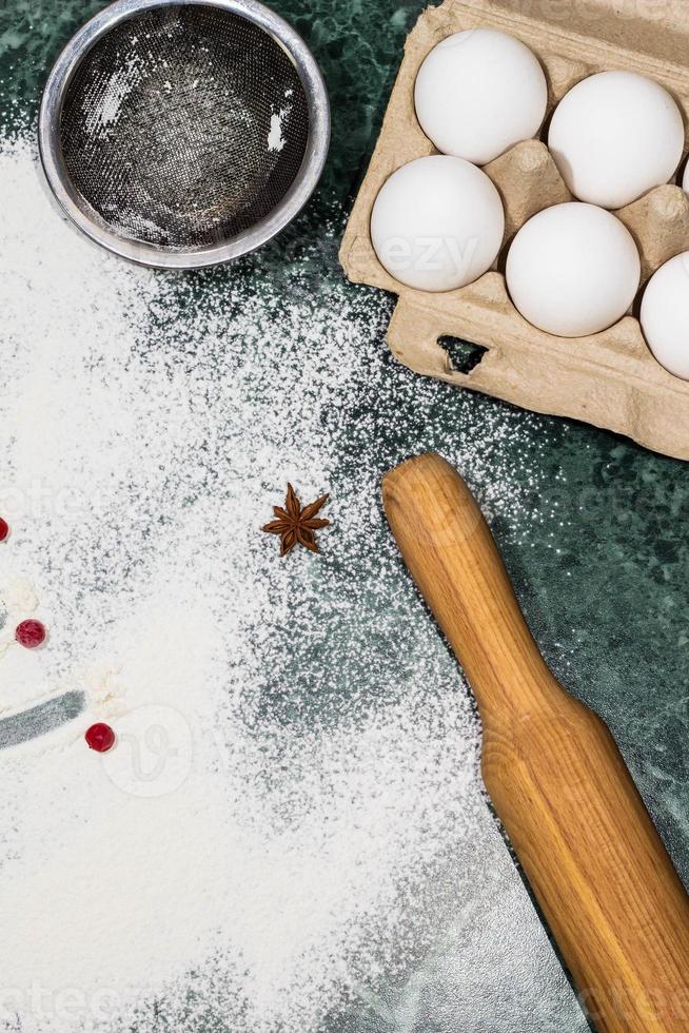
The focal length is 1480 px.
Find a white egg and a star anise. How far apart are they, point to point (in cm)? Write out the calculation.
White egg: at (437, 223), depth: about 47.2 cm
Star anise: at (296, 523), depth: about 52.9 cm
Difference in the image plane: about 10.6 cm
Depth difference = 52.9 - 47.2 = 5.7 cm
Straight-line distance = sqrt(difference in the image plane^2 + depth difference^2) = sqrt(10.6^2 + 5.7^2) = 12.0 cm
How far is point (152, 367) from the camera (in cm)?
53.7
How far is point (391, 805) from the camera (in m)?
0.53
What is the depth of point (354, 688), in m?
0.53
